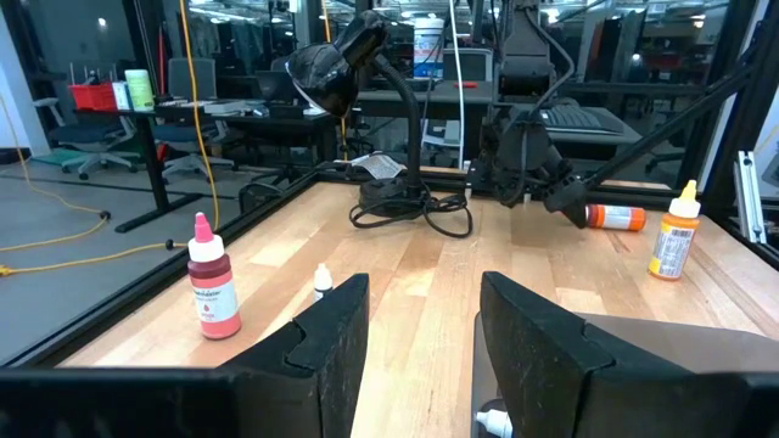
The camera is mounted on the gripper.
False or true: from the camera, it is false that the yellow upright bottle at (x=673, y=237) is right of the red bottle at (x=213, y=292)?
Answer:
False
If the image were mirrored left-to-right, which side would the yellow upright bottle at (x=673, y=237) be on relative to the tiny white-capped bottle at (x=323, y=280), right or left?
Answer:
Left
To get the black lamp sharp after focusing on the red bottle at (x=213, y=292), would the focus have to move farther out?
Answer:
Yes
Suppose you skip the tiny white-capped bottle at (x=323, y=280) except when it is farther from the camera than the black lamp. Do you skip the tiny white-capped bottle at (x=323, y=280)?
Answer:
Yes
